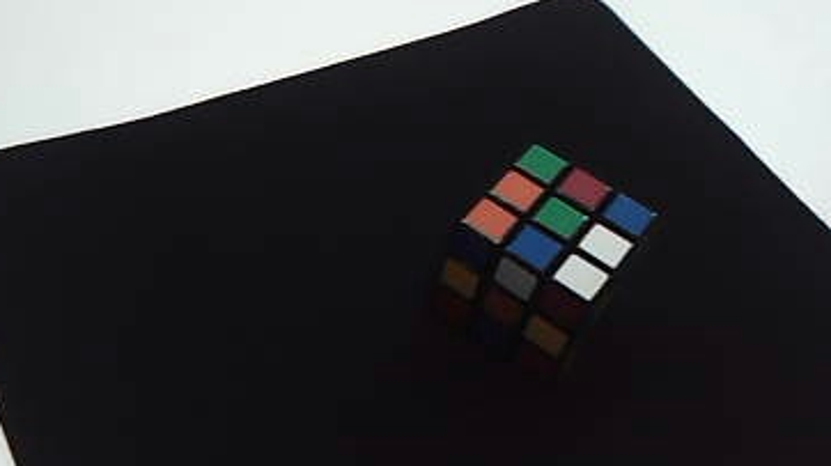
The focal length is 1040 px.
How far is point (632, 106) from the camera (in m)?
0.522
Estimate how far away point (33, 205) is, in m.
0.439
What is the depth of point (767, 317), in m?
0.444
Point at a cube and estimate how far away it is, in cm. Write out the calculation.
Location: (538, 251)
Edges: (480, 347), (586, 170)
Size in the image = sqrt((586 - 480)**2 + (347 - 170)**2) = 206 px
Actual size ~ 8.2 cm
Depth = focal length * actual size / size in the image = 1040 * 8.2 / 206 = 41.4 cm
